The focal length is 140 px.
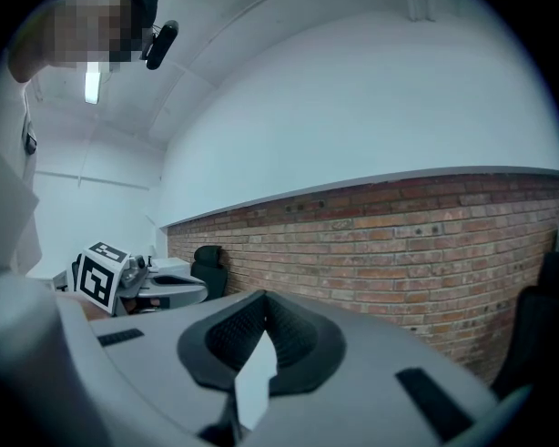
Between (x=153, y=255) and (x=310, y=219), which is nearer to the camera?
(x=310, y=219)

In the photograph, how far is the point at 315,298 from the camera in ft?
2.16

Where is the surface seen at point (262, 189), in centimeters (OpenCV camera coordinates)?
(-8.8, -17.7, 70.7)

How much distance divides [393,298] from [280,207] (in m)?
0.74

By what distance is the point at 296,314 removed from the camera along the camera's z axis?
2.93 inches

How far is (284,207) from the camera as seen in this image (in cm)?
79.3

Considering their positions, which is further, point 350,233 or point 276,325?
point 350,233

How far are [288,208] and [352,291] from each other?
21.46 inches

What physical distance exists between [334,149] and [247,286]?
96.3cm

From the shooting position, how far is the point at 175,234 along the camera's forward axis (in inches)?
65.77

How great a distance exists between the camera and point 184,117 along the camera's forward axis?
150.1 cm

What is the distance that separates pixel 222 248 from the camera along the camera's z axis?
3.498 ft

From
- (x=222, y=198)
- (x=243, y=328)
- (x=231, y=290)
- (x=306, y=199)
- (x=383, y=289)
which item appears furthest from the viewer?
(x=231, y=290)

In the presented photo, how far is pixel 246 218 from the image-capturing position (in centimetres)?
94.4

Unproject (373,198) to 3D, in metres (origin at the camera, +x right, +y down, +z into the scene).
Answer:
(0.429, -0.116, 0.558)

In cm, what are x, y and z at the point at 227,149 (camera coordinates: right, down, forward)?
(-37.5, -53.8, 89.2)

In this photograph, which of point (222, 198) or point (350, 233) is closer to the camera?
point (350, 233)

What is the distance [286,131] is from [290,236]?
1.857 feet

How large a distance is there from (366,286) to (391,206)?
376mm

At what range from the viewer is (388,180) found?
1.603 ft

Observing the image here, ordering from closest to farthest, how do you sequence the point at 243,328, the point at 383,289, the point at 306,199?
the point at 243,328
the point at 383,289
the point at 306,199

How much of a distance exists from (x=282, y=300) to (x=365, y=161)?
0.58 m

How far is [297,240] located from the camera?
74.1cm
